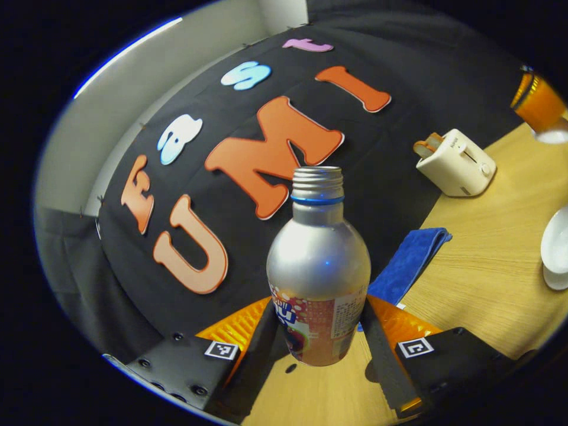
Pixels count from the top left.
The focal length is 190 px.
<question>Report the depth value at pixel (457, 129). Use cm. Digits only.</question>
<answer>32.2</answer>
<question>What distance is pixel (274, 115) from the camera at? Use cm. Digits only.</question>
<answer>49.8</answer>
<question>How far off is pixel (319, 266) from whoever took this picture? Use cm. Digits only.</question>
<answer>8.3</answer>
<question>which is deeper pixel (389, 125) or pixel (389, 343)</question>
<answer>pixel (389, 125)</answer>
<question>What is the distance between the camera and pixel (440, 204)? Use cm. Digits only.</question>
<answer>40.2</answer>
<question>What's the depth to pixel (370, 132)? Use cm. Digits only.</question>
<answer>45.7</answer>
